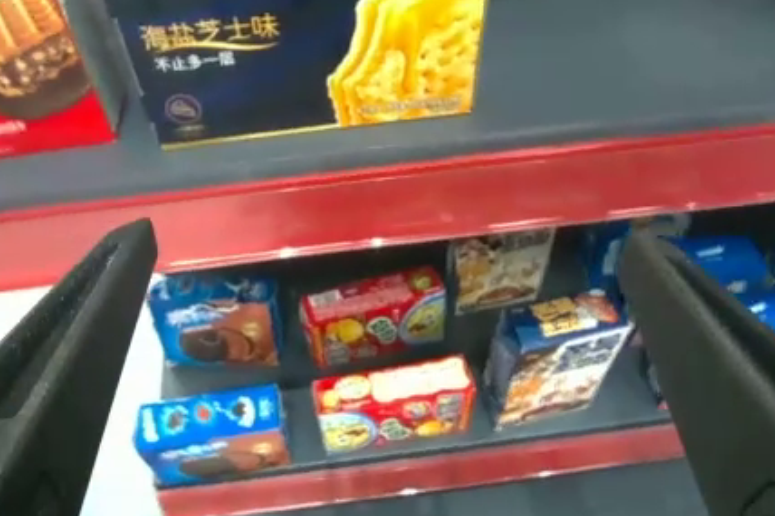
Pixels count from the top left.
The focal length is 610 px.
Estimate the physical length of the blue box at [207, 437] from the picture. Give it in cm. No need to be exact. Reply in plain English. About 14 cm, I think.
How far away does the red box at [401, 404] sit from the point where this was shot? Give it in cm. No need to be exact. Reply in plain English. I'd say 59 cm.
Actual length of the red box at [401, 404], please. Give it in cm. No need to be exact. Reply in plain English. I'd say 15 cm.
